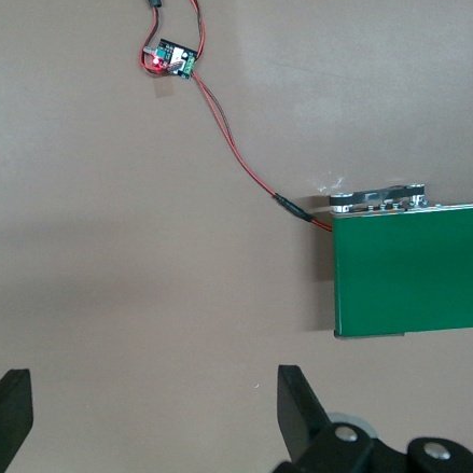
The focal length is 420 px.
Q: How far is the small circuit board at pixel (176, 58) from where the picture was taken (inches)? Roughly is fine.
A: 20 inches.
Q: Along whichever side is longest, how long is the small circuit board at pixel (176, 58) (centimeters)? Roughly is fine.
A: 5 centimeters.
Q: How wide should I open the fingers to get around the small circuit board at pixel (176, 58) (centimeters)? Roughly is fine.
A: 3 centimeters.
